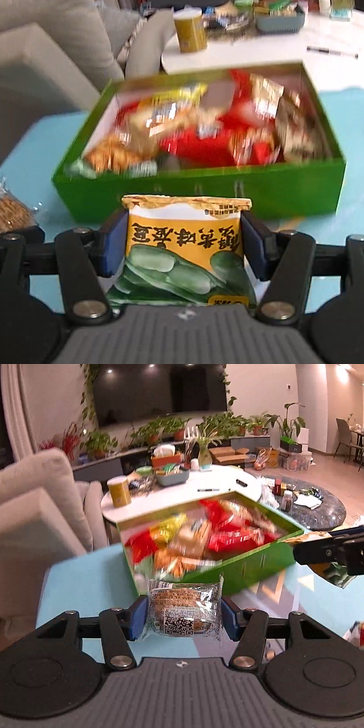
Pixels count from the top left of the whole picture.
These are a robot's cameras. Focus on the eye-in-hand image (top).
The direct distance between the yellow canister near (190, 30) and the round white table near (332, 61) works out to 39 cm.
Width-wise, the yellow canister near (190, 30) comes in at 8 cm.
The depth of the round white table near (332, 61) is 72 cm.
